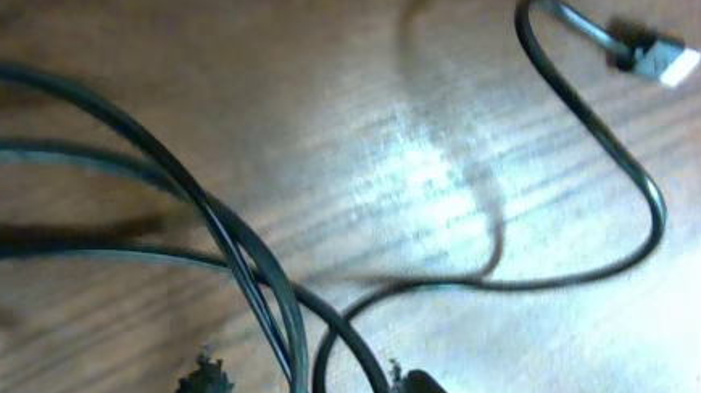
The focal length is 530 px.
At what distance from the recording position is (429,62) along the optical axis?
0.138 m

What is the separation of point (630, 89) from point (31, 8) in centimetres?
17.6

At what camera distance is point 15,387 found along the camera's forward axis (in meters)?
0.109

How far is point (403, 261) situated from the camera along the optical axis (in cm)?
15.3

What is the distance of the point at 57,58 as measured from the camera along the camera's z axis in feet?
0.314

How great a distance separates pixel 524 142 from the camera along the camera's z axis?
16.3 cm

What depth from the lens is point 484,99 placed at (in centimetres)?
15.0

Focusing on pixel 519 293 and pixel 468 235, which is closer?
pixel 468 235

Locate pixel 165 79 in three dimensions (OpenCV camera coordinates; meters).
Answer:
(-0.038, -0.024, 0.107)

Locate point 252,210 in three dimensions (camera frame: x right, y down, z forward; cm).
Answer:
(-2.4, 0.3, 12.5)

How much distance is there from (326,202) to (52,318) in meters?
0.068

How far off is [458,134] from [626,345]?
148 mm

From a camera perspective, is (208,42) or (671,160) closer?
(208,42)

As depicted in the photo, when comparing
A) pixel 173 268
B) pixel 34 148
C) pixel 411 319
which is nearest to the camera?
pixel 34 148

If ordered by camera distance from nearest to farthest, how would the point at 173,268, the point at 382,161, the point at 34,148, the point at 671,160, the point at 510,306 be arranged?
1. the point at 34,148
2. the point at 173,268
3. the point at 382,161
4. the point at 510,306
5. the point at 671,160

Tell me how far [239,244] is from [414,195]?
52 millimetres

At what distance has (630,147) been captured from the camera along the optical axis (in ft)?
0.625

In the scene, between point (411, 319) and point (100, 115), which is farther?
point (411, 319)

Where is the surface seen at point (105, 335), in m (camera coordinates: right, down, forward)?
(-0.056, 0.032, 0.116)

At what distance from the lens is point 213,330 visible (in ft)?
0.423

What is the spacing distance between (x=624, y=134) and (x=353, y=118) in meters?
0.109

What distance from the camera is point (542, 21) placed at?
0.153m
